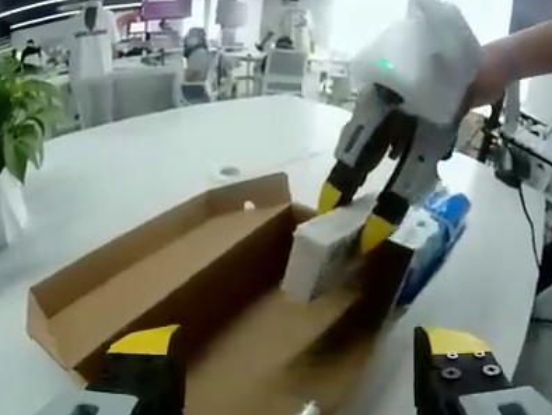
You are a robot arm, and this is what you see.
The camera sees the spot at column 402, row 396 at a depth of two hundred twenty-four millimetres.
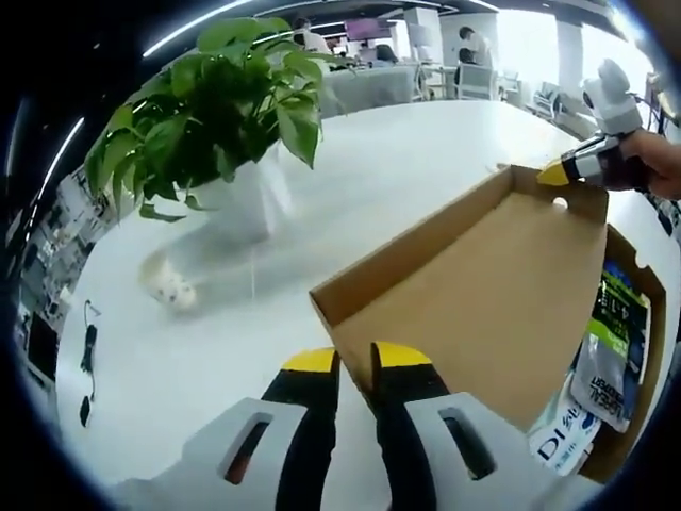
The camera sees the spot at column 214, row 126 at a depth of one hundred seventy-eight millimetres.
